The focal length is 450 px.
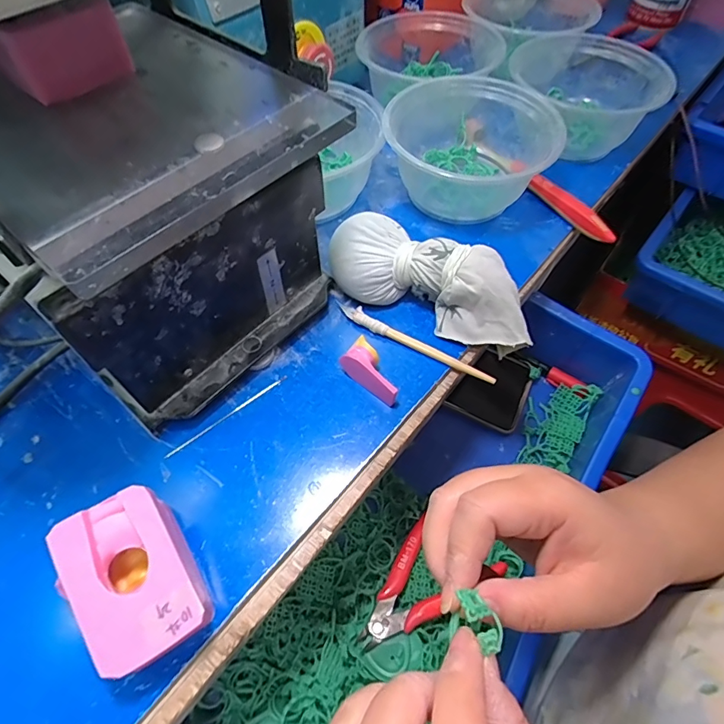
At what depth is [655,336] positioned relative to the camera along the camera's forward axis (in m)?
0.603

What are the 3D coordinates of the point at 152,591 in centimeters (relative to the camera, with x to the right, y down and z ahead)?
(-9.4, 10.3, 20.2)

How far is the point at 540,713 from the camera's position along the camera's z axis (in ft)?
0.903

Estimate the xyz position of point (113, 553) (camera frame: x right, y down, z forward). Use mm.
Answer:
(-115, 89, 208)

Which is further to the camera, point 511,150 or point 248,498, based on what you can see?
point 511,150

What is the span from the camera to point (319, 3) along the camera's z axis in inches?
15.01

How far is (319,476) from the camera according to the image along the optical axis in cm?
26.4

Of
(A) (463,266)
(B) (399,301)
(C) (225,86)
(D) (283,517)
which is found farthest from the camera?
(B) (399,301)

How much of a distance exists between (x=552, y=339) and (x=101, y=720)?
42.1 cm

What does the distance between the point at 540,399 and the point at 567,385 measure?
0.095 feet

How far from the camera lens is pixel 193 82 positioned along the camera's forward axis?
0.208 m

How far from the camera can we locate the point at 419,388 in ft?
0.961

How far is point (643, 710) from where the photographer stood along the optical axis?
21.3cm

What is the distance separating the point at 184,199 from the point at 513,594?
0.195m

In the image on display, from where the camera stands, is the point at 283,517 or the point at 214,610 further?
the point at 283,517

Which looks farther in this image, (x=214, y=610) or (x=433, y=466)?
(x=433, y=466)

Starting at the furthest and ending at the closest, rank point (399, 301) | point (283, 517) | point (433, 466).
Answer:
1. point (433, 466)
2. point (399, 301)
3. point (283, 517)

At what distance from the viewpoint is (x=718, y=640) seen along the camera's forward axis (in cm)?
20.0

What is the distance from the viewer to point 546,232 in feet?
1.201

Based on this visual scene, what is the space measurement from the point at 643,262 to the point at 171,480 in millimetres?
525

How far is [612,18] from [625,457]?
20.63 inches

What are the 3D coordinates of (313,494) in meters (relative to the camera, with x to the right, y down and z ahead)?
(-0.028, 0.076, 0.259)

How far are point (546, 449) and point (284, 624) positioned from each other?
10.49 inches
